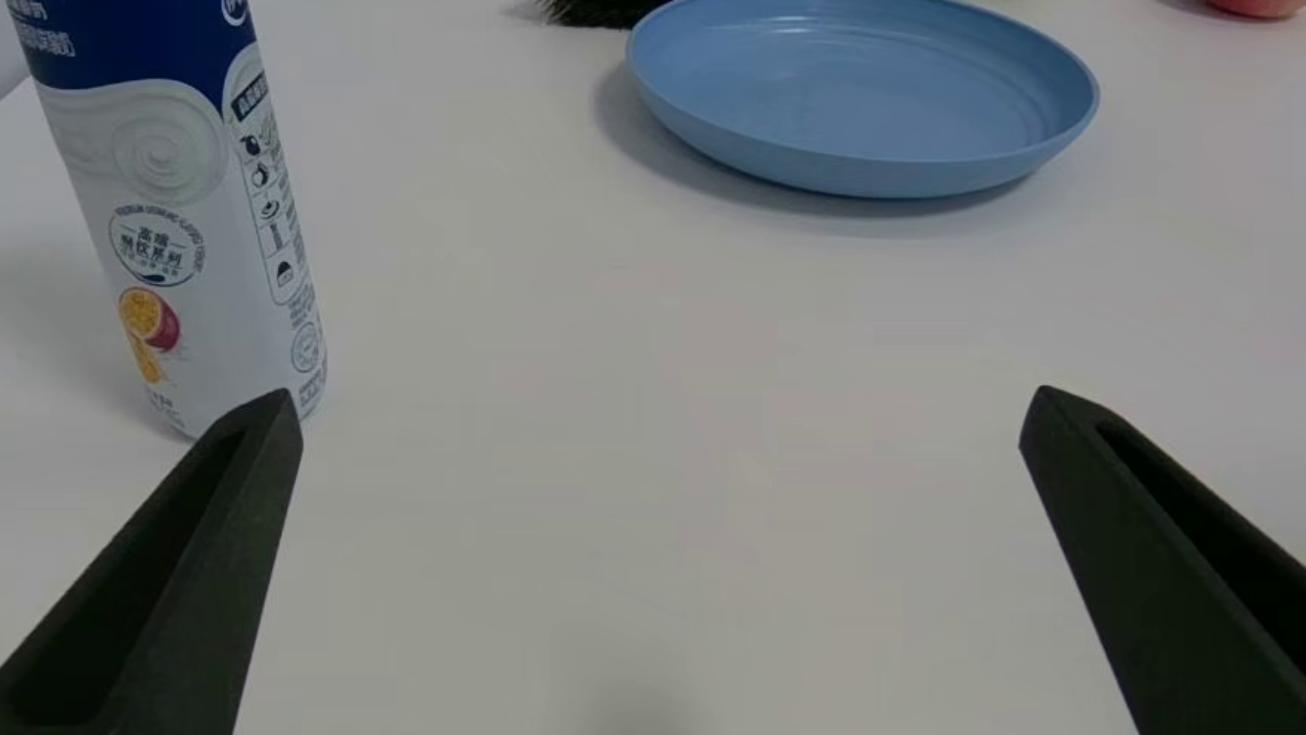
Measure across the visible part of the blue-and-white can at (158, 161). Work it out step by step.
Real span ≈ 4.7 cm
Endpoints: (71, 184), (277, 131)
Span in pixels = √((277 - 71)² + (184 - 131)²) = 213 px
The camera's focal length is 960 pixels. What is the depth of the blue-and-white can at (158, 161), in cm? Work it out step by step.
Distance = focal length · real span / span in pixels = 960 · 4.7 / 213 = 21.2 cm
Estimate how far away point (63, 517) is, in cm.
24.5
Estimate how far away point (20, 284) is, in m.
0.325
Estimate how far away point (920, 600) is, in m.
0.229
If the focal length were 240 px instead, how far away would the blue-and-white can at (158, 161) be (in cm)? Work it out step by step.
Distance = focal length · real span / span in pixels = 240 · 4.7 / 213 = 5.3 cm
